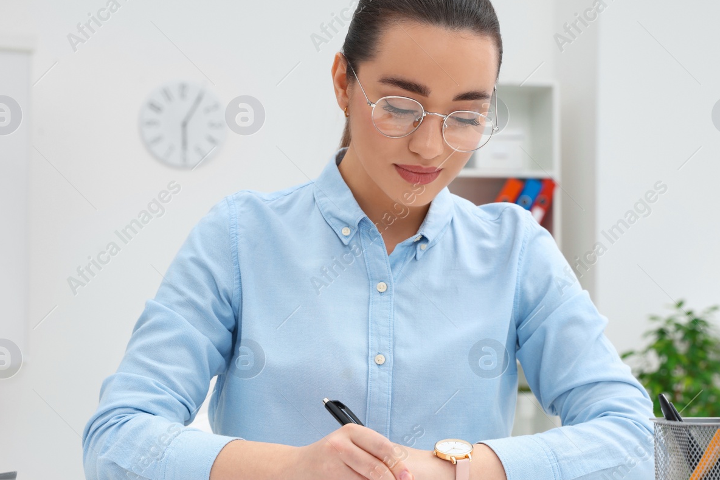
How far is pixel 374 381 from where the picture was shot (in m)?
1.24

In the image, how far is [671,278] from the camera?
3473mm

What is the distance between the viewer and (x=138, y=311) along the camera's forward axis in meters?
3.28

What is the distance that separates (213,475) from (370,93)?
0.59m

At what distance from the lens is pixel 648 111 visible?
11.3ft

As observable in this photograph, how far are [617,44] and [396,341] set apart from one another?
103 inches

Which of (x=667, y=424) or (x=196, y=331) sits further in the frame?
(x=196, y=331)

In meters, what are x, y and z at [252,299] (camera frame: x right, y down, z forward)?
(-0.17, 0.09, 1.28)

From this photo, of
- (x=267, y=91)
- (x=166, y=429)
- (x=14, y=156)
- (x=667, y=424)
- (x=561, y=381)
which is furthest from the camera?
(x=267, y=91)

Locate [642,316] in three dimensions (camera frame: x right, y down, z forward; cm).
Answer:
(118, 32, 342)

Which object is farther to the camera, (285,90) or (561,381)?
(285,90)

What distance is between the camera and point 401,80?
1196 millimetres

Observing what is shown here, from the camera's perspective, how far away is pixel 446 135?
1202 mm

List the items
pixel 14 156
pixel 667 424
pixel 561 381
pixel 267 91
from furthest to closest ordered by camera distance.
pixel 267 91 → pixel 14 156 → pixel 561 381 → pixel 667 424

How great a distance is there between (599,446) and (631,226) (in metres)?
2.52

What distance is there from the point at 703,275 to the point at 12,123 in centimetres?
282

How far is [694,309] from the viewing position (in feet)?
11.4

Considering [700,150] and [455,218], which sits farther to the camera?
[700,150]

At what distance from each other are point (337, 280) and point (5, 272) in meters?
2.00

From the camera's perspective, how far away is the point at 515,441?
108 cm

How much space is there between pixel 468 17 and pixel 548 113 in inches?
92.3

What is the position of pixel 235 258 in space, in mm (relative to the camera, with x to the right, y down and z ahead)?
(-196, 30, 1297)

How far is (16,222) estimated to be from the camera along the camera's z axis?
2.92 m
